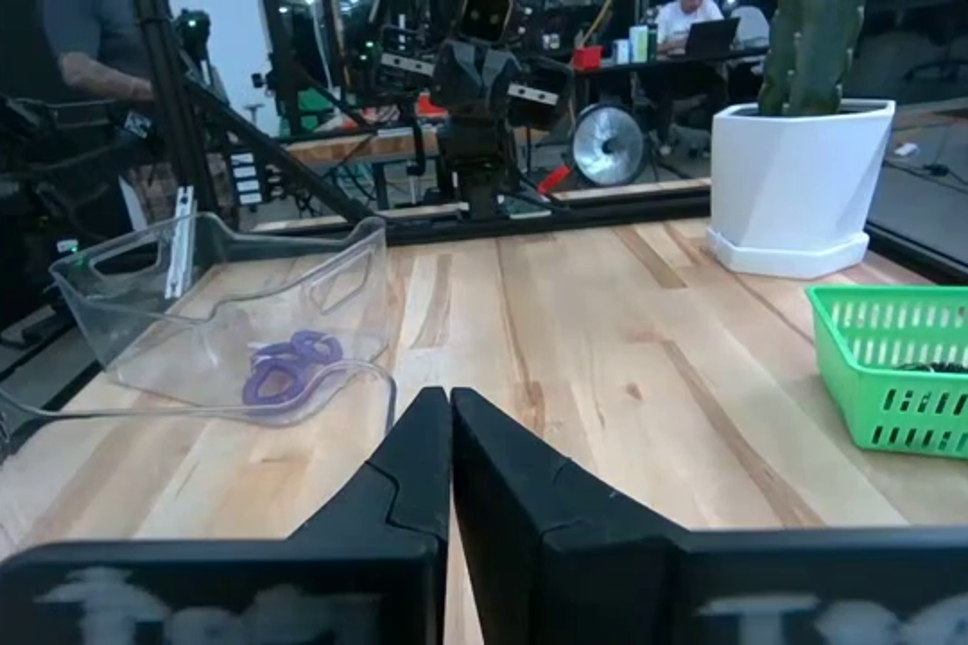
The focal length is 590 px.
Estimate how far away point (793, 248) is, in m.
0.516
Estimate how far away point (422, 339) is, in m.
0.510
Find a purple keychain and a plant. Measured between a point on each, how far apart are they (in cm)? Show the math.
Purple keychain: pixel (284, 359), depth: about 41.4 cm
Plant: pixel (812, 52), depth: about 47.8 cm
Offset in the image plane: about 49.2 cm
Depth offset = 47.8 - 41.4 = 6.4 cm
Distance = sqrt(offset in the image plane^2 + depth offset^2) = sqrt(49.2^2 + 6.4^2) = 49.6 cm
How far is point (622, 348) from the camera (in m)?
0.453
